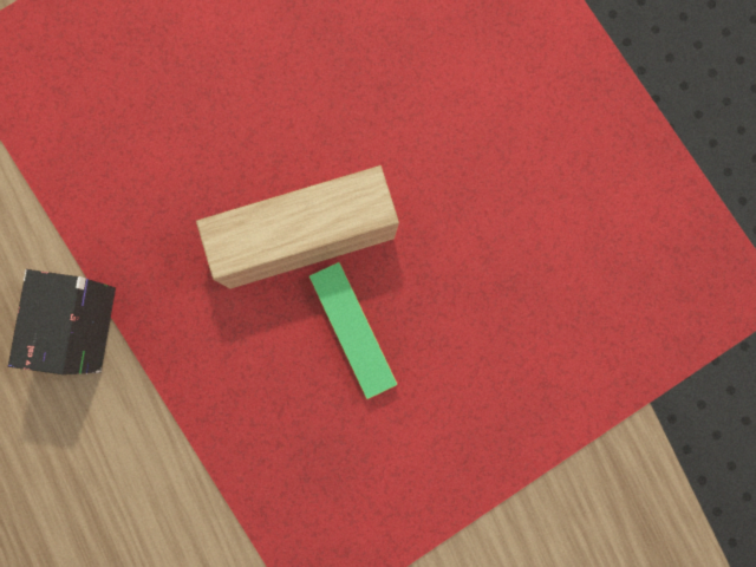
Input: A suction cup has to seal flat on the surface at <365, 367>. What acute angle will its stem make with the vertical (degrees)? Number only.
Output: 0
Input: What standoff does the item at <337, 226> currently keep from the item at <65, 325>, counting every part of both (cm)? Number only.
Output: 7
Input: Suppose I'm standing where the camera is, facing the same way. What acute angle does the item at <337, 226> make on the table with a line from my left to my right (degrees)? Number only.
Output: 17
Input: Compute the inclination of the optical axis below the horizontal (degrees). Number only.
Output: 84
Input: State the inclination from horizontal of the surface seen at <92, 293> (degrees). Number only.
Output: 90
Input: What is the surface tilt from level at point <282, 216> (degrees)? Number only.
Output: 0
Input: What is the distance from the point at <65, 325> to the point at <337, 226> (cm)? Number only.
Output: 16
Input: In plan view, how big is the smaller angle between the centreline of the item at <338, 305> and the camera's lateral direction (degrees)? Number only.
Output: 64
